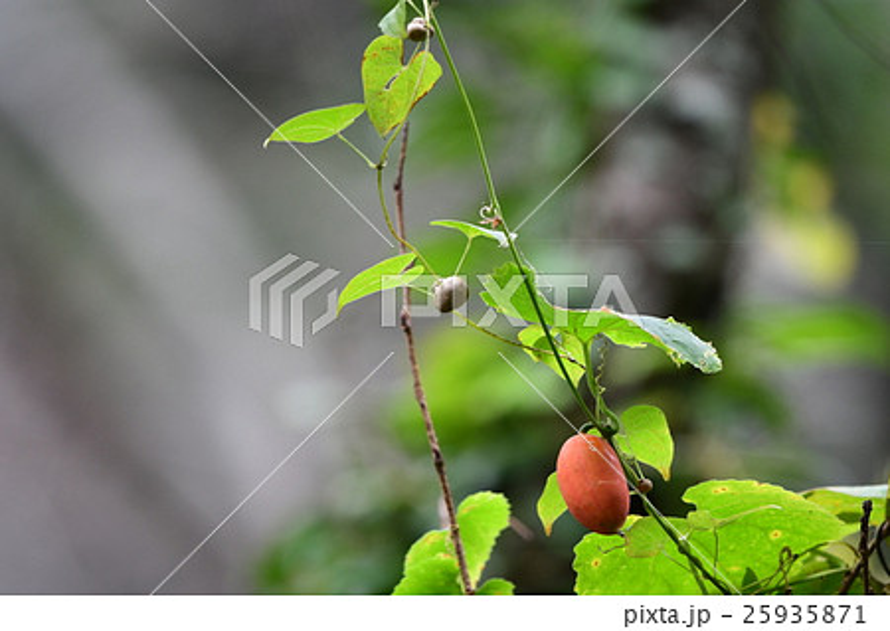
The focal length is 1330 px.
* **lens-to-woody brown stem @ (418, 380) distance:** 65.6cm
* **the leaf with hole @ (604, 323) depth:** 59.6cm
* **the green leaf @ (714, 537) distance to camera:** 62.9cm
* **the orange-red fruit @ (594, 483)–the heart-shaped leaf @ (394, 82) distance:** 21.2cm
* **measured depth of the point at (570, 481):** 61.0cm
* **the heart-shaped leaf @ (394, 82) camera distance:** 63.8cm
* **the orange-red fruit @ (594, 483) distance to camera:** 59.9cm
